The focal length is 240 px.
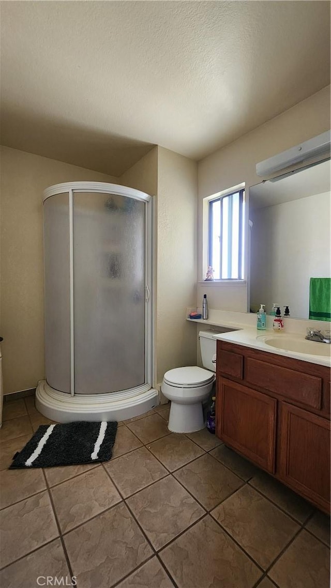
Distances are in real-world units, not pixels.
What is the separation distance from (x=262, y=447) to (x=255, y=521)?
1.08ft

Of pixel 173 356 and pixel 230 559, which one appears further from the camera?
pixel 173 356

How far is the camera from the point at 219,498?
132cm

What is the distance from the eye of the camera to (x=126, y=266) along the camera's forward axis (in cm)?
223

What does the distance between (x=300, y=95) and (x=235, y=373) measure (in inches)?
76.6

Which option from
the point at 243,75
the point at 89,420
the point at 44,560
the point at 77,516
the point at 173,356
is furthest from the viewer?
the point at 173,356

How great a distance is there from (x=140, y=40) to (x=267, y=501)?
2617 mm

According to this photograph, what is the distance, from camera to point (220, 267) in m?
2.48

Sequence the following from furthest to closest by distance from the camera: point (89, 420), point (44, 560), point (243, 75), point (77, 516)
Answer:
point (89, 420) > point (243, 75) > point (77, 516) > point (44, 560)

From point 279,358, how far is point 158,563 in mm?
1065

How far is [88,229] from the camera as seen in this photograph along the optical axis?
82.3 inches

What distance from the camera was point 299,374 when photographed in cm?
122

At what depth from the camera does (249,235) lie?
2.08 metres

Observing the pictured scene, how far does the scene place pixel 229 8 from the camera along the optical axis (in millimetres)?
1163

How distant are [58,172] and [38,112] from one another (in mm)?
784

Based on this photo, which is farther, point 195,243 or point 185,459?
point 195,243

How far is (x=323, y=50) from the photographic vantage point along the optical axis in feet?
4.43

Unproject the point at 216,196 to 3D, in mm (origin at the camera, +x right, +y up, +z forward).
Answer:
(522, 999, 2457)

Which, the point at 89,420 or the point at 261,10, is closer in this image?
the point at 261,10

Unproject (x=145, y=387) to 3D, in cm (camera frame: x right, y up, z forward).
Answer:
(-20, -92, 236)

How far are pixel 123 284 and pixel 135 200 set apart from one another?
0.80m

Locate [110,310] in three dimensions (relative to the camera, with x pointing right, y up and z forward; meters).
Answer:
(-0.50, -0.15, 2.18)

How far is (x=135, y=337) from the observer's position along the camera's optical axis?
232 centimetres
